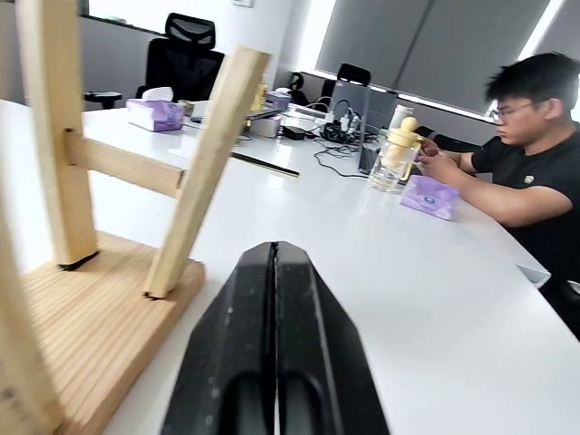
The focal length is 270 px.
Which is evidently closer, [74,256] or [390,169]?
[74,256]

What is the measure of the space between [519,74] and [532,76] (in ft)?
0.11

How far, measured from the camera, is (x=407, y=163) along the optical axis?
2.362 feet

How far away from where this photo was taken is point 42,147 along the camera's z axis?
0.671 feet

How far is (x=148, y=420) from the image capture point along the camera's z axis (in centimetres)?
18.9

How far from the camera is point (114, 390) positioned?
185 mm

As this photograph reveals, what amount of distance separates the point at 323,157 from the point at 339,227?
471mm

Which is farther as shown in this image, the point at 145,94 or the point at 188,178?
the point at 145,94

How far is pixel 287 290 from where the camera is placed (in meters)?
0.07

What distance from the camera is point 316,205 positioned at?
0.57m

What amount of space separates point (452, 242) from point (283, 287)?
0.61 m

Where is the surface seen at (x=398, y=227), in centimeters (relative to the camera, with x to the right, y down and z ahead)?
(23.9, -1.3, 57.2)

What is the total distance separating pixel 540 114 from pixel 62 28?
43.81 inches

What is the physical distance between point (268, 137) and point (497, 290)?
2.589 feet

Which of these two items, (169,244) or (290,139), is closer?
(169,244)

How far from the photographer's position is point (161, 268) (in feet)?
0.74

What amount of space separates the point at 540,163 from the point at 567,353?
705mm

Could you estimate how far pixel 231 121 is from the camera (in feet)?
0.57

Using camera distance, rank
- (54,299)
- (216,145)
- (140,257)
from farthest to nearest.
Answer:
(140,257), (54,299), (216,145)

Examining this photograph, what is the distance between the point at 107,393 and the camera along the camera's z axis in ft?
0.59

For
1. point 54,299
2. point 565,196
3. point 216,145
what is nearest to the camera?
point 216,145

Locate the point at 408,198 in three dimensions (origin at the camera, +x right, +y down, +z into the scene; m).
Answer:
(0.312, -0.086, 0.688)

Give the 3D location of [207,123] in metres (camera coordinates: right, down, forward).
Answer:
(-0.048, -0.070, 0.176)
